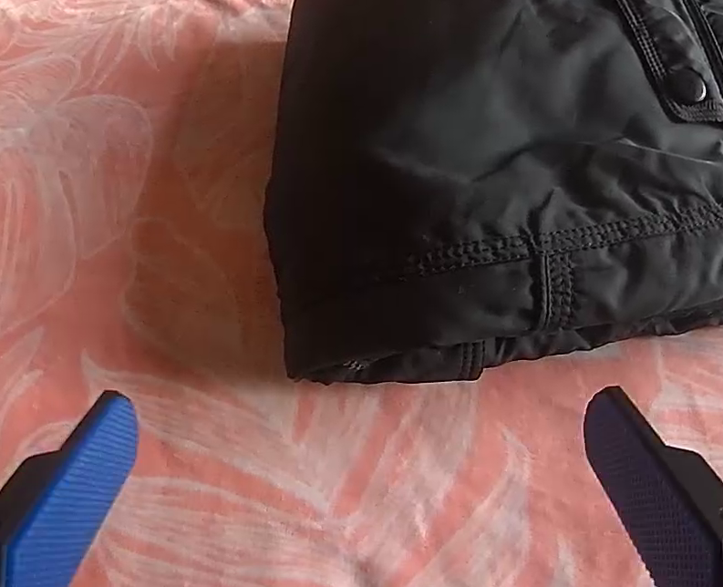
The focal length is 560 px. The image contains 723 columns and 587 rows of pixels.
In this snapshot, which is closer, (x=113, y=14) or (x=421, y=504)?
(x=421, y=504)

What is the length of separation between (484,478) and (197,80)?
0.281 meters

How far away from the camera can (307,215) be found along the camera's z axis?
7.57 inches

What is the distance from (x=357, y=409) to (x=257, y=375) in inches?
1.71

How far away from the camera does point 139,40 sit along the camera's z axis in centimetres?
35.5

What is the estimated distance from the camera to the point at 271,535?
19.5cm

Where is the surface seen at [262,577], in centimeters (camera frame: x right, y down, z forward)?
(-3.6, 10.6, 18.7)

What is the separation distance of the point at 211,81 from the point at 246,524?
0.846ft

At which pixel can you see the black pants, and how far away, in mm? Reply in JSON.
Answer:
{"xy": [561, 158], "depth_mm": 191}

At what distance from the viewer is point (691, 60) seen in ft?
0.679

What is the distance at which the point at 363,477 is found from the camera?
207 mm

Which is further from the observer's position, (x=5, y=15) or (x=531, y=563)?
(x=5, y=15)

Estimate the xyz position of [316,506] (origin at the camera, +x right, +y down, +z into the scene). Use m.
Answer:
(-0.017, 0.081, 0.201)

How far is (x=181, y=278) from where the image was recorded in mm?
251

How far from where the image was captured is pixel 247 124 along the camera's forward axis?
30.1 cm

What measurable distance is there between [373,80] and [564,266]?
0.342 ft

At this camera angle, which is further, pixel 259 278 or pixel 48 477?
pixel 259 278

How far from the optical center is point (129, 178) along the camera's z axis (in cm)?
28.3
